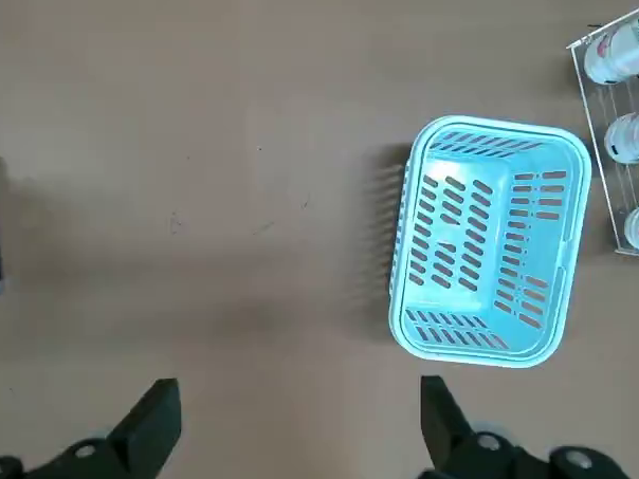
How far from the camera would you say point (420, 203) is? I need it in mm.
Answer:
Estimated at 592 mm.
Q: distance between point (597, 337) and point (420, 203)? I need it in mm.
Answer:
The distance is about 347 mm.
What's the depth of point (612, 109) in this frame? I need it in mm.
Answer:
Point (612, 109) sits about 583 mm away.
Is point (595, 342) more distant from the camera than 1000 mm? Yes or no?
Answer:
no
Estimate depth: point (3, 281). I need it in mm.
Answer:
600 mm or so.
